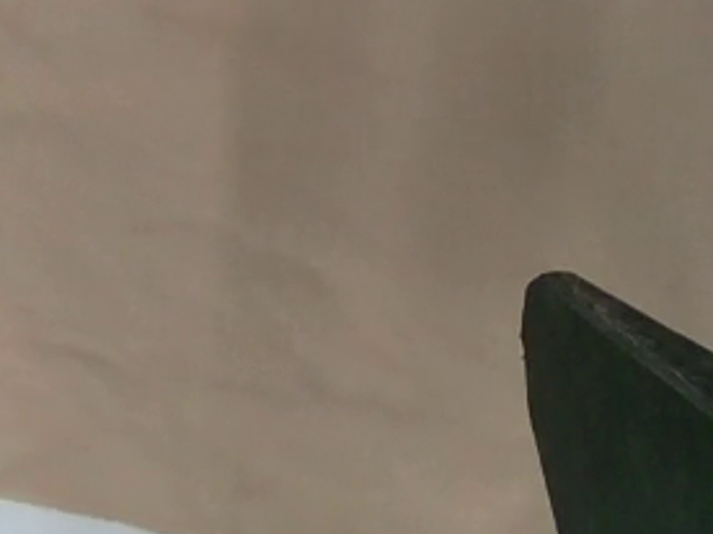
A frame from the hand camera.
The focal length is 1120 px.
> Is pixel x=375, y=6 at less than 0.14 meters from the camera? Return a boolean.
False
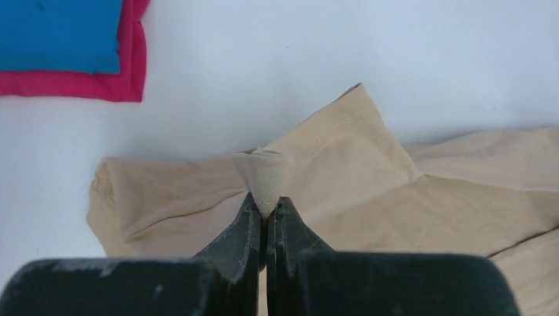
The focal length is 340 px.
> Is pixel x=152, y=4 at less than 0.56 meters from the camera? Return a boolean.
True
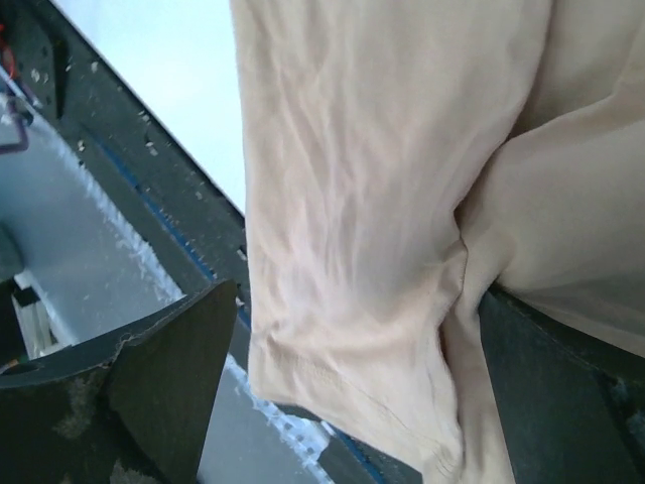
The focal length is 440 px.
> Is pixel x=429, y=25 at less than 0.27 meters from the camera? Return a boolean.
True
